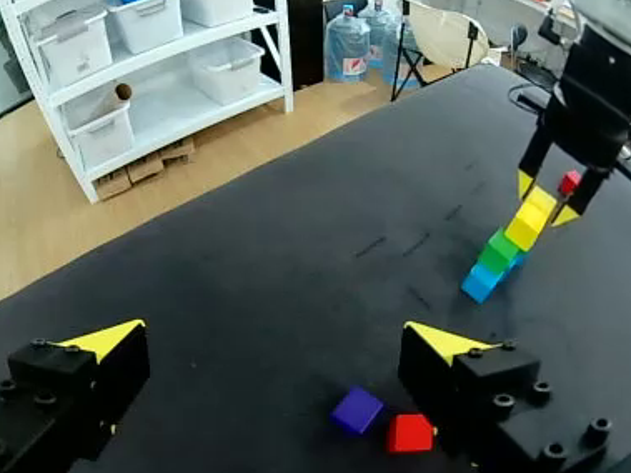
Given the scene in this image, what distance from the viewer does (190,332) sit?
31.3 centimetres

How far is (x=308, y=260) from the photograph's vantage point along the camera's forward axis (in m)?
0.37

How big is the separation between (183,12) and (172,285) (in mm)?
1458

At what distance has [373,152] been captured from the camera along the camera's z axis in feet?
1.57

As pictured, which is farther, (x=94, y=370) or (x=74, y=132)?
(x=74, y=132)

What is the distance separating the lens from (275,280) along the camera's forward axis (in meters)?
0.35

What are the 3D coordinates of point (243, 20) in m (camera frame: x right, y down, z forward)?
(-0.292, -0.933, 1.291)

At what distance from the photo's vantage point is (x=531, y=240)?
291mm

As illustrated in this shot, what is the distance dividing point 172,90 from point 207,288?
1.66 meters

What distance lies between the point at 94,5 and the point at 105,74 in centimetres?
39.0

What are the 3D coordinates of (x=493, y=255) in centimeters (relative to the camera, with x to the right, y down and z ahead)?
(17.4, 2.2, 31.1)

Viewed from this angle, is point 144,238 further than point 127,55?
No

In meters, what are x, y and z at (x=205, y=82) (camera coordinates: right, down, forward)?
(-0.527, -0.748, 1.530)

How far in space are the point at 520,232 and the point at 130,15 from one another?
1358mm

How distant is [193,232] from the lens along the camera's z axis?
1.268 feet

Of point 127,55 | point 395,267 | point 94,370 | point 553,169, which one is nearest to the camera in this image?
point 94,370

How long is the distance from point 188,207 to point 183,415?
9.75 inches

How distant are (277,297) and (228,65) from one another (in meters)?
1.39

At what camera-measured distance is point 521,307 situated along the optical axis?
13.04 inches

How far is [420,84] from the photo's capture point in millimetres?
1774

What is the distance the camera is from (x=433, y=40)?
1.44 metres

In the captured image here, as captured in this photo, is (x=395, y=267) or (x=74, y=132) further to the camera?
(x=74, y=132)

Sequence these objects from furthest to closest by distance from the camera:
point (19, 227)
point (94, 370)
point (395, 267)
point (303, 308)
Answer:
1. point (19, 227)
2. point (395, 267)
3. point (303, 308)
4. point (94, 370)
